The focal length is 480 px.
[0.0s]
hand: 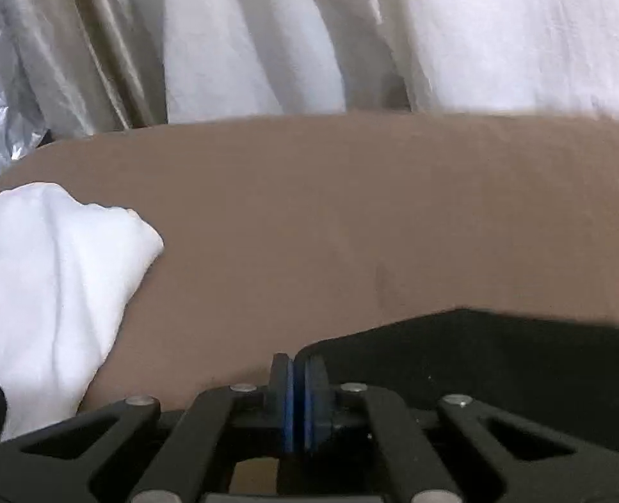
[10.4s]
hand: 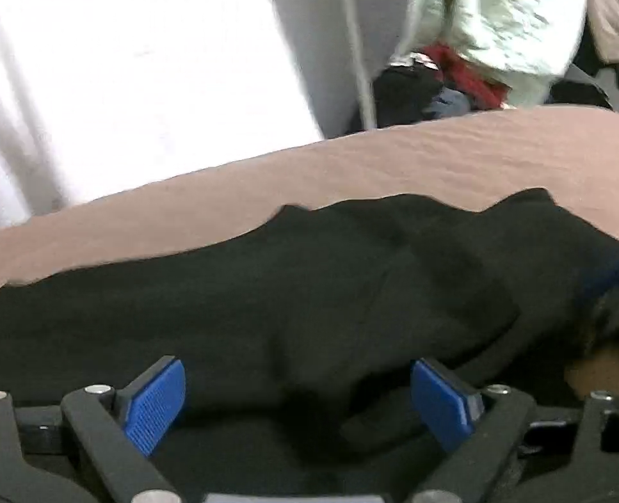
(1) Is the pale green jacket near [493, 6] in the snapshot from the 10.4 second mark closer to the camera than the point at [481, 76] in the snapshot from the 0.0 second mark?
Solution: no
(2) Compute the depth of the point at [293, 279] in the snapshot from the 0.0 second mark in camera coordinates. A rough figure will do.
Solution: roughly 11 in
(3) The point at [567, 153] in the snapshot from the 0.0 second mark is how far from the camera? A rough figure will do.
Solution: roughly 13 in
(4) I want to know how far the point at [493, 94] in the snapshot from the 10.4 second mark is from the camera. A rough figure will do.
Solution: roughly 38 in
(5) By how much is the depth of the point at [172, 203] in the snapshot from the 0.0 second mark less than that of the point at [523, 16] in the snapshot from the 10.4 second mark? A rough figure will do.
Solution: 19 in
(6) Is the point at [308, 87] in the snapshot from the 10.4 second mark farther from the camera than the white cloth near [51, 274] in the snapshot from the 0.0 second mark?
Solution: yes
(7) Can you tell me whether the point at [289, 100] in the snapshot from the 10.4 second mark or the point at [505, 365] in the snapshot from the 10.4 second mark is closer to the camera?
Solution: the point at [505, 365] in the snapshot from the 10.4 second mark
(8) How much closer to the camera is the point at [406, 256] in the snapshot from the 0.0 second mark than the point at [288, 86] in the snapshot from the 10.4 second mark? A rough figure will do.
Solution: 20 in
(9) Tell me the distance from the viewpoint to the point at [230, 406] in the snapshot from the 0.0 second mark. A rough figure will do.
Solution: roughly 4 in
